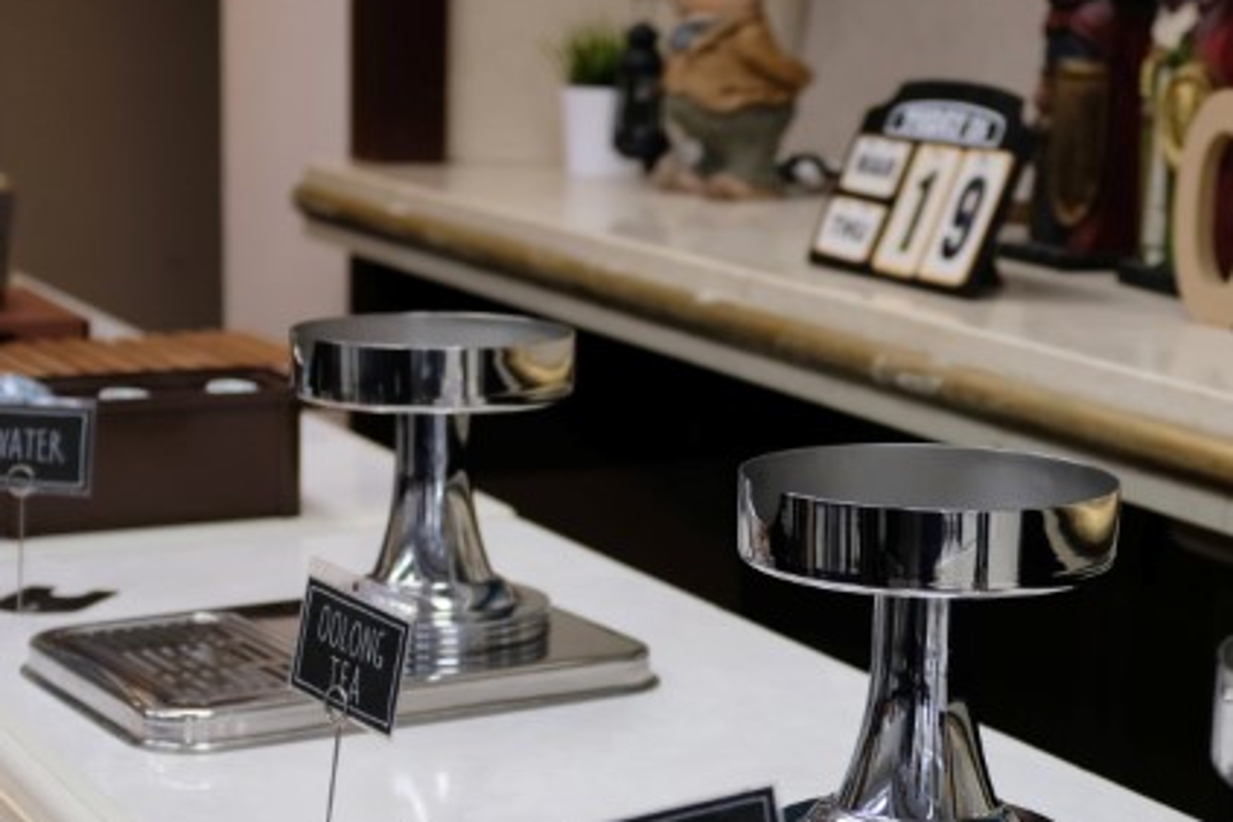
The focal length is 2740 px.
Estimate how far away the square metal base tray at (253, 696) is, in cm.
168.3
